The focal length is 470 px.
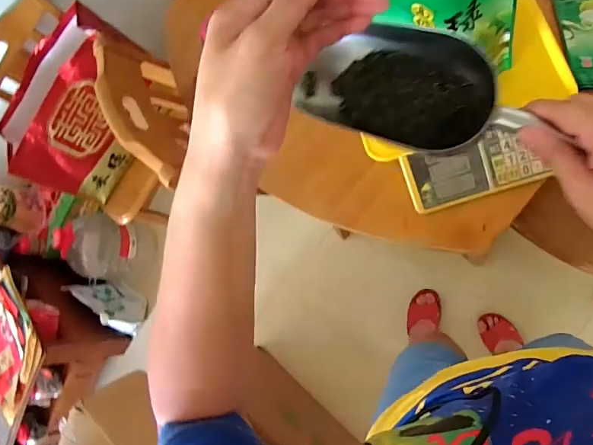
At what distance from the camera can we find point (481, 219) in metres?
0.632

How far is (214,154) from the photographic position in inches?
9.73

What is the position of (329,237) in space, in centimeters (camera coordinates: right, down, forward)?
(10.9, 5.0, 154.0)

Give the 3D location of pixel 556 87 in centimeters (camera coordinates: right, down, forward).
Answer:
(33.1, -18.9, 52.9)

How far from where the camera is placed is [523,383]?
0.345 metres

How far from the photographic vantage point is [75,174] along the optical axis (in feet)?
3.946

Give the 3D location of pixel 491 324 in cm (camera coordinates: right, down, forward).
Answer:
(55.9, 29.6, 124.2)

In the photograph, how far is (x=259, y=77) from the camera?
8.94 inches

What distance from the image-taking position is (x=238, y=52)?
0.748 feet

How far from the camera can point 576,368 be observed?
330mm

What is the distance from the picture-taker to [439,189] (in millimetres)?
632

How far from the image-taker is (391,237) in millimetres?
689
